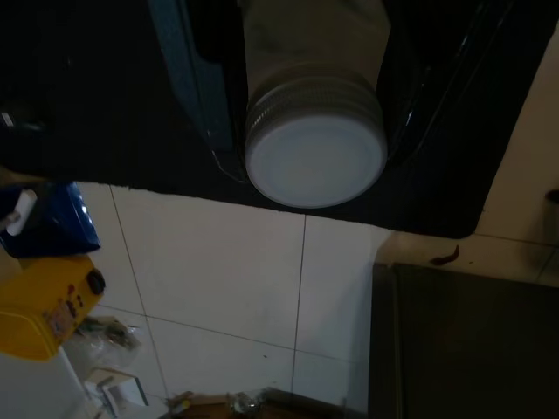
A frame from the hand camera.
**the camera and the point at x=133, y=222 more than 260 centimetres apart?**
No.

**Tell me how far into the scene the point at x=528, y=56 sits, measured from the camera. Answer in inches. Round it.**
24 inches.

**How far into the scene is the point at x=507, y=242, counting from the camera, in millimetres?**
834 millimetres.

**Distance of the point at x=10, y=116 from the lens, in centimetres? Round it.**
90 centimetres.

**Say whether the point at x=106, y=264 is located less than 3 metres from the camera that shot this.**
Yes.

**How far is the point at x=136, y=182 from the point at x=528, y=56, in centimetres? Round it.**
95 centimetres.

